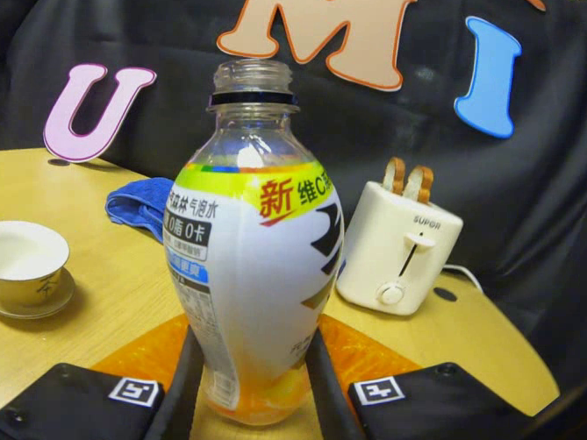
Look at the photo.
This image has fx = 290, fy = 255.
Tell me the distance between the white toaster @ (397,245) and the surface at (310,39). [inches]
15.0 inches
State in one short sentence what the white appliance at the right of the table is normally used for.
It is used for toasting slices of bread.
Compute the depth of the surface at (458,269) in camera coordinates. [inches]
20.7 inches
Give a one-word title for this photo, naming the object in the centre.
Bottle
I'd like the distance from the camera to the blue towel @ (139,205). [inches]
13.7 inches
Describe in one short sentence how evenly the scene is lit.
The tabletop is brightly lit, while the backdrop behind it stays dark.
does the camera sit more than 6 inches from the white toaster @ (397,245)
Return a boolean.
true
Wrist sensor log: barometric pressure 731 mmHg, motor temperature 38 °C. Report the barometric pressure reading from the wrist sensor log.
731 mmHg
